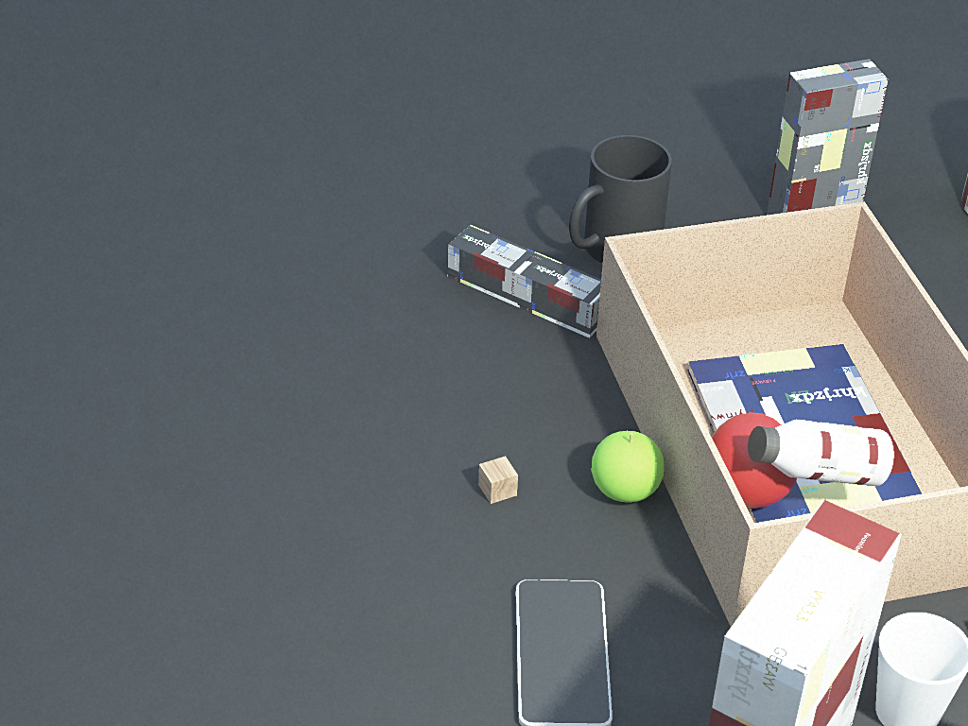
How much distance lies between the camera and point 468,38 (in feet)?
7.120

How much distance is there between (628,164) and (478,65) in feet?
1.121

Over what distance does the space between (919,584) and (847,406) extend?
220 mm

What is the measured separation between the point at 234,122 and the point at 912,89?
78.1 centimetres

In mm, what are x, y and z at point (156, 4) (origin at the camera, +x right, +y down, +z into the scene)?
(-398, -435, 2209)

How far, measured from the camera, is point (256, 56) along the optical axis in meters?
2.128

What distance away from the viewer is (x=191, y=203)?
75.16 inches

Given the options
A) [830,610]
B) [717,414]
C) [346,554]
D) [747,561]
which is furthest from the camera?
[717,414]

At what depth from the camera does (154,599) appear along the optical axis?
4.922 feet

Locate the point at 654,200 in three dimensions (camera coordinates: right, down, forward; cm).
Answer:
(16.9, -16.0, 180.0)

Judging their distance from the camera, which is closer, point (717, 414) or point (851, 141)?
point (717, 414)

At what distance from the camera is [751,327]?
177.8cm

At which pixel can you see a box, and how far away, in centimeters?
[827,136], 181.9 centimeters

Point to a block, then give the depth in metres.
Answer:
[497, 479], 1.579 metres

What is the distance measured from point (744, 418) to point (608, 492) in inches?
5.27

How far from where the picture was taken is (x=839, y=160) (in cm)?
184.6

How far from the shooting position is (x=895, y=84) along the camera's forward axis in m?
2.119

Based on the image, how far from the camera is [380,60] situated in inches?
83.81

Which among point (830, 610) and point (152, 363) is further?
point (152, 363)
